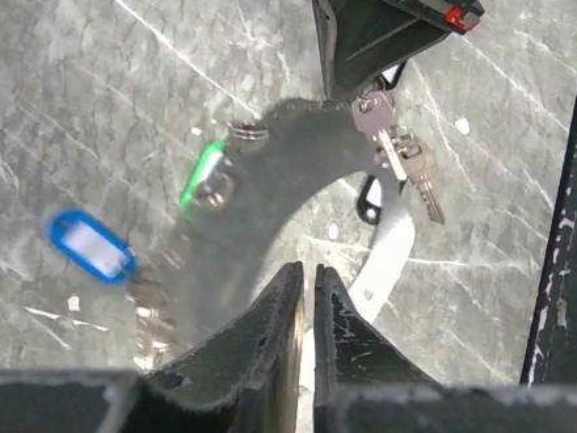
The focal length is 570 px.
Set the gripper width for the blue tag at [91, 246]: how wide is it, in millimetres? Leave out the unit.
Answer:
23
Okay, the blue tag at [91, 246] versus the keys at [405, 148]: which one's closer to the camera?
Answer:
blue tag
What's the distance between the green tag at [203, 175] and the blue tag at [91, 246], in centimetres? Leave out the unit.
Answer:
6.9
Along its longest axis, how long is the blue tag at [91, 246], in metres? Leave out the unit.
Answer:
0.051
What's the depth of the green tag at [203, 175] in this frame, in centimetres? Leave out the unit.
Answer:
31.4
